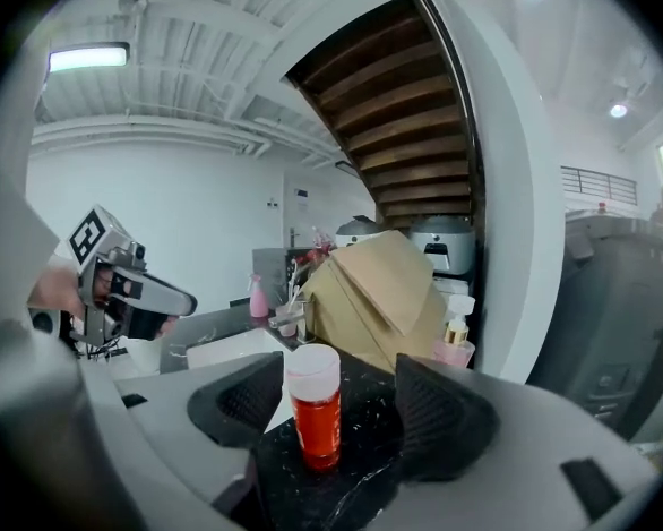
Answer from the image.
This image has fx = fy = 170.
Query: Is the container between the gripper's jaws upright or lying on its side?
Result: Upright
Query: Work out whether the wooden stair underside near 409,123 or pixel 483,322 is the more distant one. Answer in a sentence.
Result: Between the wooden stair underside near 409,123 and pixel 483,322, the one lying at greater depth is the wooden stair underside near 409,123.
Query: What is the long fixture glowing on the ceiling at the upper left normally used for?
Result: Lighting the room
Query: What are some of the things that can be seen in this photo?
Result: A red bottle with a white cap, black gripper jaws, a brown paper or cardboard item, a pink bottle, a pump dispenser, a faucet, a staircase and a hand-held device with a black-and-white marker.
